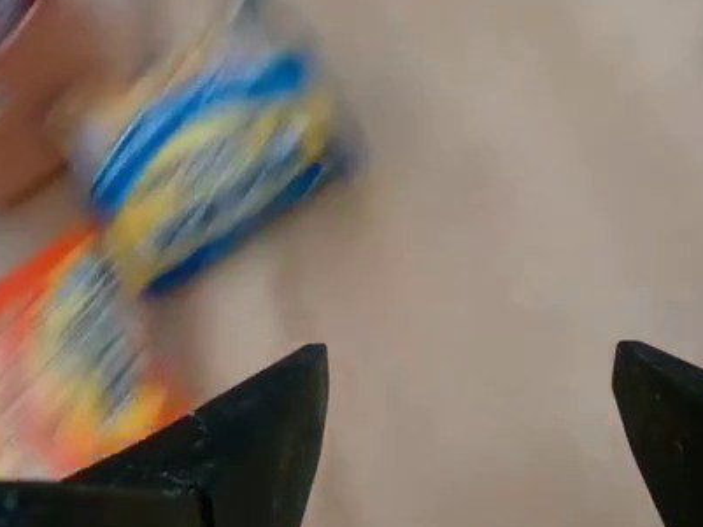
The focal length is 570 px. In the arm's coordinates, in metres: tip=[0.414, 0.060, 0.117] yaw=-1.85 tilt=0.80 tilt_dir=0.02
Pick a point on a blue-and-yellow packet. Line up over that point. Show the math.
Blue-and-yellow packet: at (211, 170)
Where the gripper would land: (534, 432)
Error right in the picture ≈ -0.129 m
Error up in the picture ≈ 0.114 m
Picture right, in the arm's axes = (cos(yaw), sin(yaw)) = (cos(-1.85), sin(-1.85)) = (-0.276, -0.961)
Picture up, in the arm's axes = (-sin(yaw), cos(yaw)) = (0.961, -0.276)
Move = error right · picture right + error up · picture up = -0.129 · (-0.276, -0.961) + 0.114 · (0.961, -0.276) = (0.145, 0.093) m
Goal = tip + move = (0.414, 0.060) + (0.145, 0.093) = (0.559, 0.153) m
Distance to move = √(0.145² + 0.093²) = 0.172 m
Lined up to begin with (within 0.02 m)? 0.172 ≥ 0.02, so no
